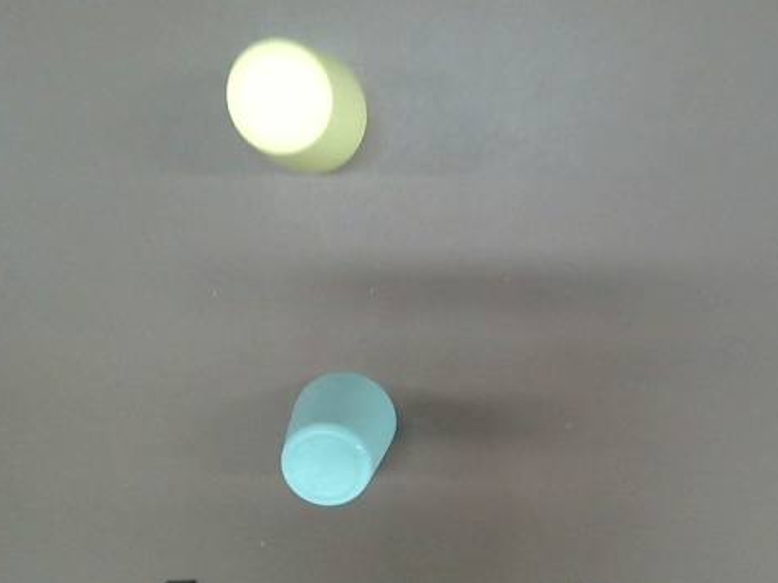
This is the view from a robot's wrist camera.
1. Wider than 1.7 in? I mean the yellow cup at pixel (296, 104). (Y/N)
Y
